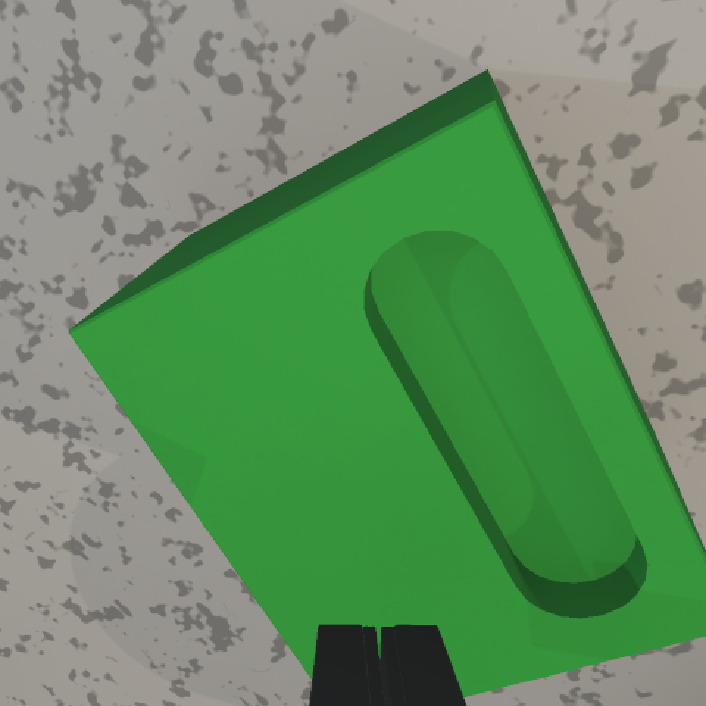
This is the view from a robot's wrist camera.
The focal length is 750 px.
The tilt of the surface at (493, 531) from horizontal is 87 deg.
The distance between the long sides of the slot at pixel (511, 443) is 2.1 centimetres.
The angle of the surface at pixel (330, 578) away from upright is 90 deg.
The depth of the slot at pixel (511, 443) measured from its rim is 0.8 centimetres.
